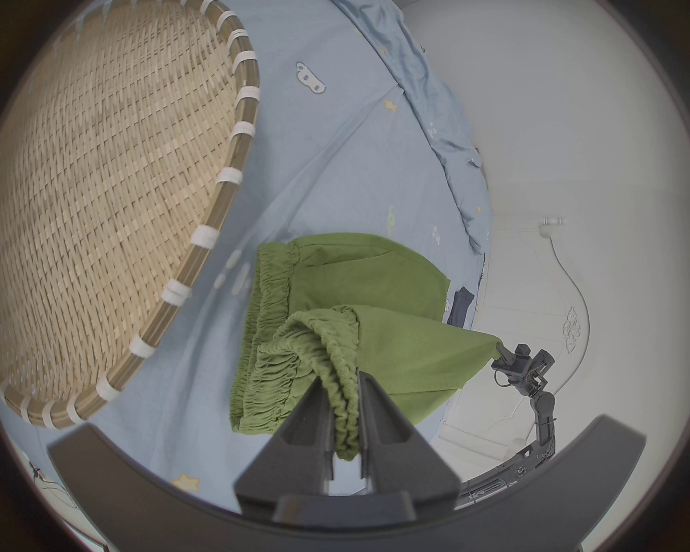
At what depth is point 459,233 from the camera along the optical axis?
23.18 inches

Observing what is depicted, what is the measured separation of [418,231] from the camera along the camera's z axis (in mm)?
352

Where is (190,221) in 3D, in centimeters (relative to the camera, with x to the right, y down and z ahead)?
(-10.1, -3.6, 9.7)

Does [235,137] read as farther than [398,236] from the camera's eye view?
No

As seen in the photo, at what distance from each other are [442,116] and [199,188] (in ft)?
1.890

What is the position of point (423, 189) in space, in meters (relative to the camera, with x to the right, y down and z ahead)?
(0.173, -0.189, 0.367)

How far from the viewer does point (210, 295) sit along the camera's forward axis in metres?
0.122

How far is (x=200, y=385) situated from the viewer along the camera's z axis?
0.384ft

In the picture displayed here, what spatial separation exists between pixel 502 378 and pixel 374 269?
3.226 ft

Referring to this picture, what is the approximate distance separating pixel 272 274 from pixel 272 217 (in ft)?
0.170

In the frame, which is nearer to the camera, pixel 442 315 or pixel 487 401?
pixel 442 315

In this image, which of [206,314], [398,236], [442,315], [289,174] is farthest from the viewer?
[442,315]

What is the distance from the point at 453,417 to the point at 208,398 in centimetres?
108.0

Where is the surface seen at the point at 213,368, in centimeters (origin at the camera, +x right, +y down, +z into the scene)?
(-10.9, 7.6, 12.6)

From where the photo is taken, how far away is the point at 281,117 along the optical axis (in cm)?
14.6

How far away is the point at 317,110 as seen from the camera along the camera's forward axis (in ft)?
0.566

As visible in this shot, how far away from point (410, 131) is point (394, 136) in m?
0.094

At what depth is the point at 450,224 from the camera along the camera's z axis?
0.509m

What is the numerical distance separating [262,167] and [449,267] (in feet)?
1.756

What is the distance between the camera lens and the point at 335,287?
196 mm

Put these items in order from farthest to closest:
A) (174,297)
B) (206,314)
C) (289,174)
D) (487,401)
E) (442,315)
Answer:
1. (487,401)
2. (442,315)
3. (289,174)
4. (206,314)
5. (174,297)

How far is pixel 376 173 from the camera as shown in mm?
252
